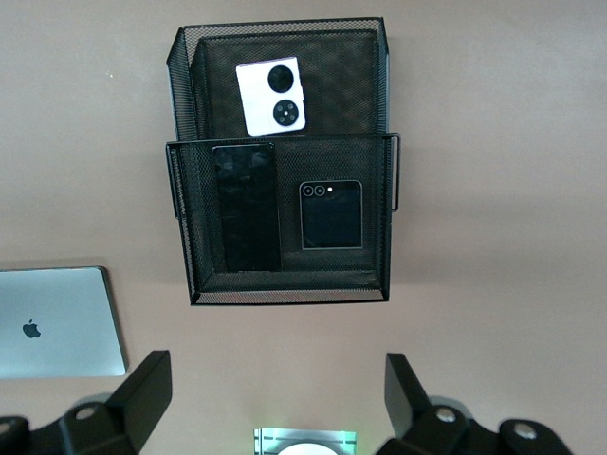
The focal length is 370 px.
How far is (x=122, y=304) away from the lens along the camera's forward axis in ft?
2.08

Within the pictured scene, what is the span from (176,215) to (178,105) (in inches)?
5.06

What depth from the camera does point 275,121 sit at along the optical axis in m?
0.49

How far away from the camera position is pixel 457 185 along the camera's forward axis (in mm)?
553

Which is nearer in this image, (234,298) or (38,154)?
(234,298)

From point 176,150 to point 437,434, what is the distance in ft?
1.27

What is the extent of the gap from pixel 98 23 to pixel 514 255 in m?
0.71

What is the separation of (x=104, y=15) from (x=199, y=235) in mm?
335

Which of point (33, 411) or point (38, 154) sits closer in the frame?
point (38, 154)

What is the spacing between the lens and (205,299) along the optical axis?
465 mm

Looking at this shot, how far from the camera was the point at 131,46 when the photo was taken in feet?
1.69

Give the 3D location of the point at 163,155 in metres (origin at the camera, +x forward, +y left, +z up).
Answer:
(0.556, 0.216, 0.111)

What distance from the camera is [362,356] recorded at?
2.117ft

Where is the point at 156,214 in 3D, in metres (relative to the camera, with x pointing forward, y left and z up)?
(0.583, 0.237, 0.023)

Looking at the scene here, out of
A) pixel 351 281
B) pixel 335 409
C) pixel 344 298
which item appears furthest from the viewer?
pixel 335 409

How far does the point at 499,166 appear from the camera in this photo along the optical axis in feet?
1.78

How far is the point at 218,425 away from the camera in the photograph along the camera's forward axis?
0.70m
